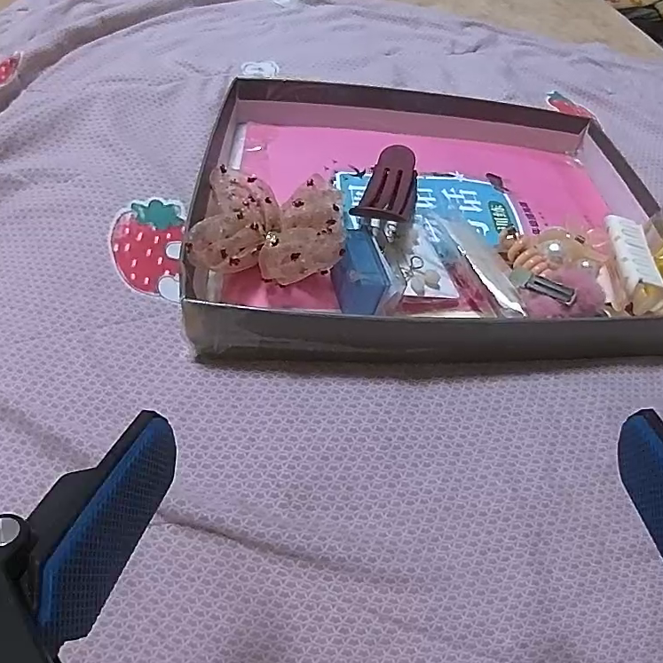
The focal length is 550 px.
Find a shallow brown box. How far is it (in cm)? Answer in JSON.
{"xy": [224, 330], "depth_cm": 23.6}
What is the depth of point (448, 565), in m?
0.197
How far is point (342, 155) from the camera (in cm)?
39.0
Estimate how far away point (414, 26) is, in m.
0.603
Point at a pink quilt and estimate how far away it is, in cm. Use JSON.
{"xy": [367, 638], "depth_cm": 17.0}
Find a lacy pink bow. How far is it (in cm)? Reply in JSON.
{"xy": [293, 238], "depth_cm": 27.9}
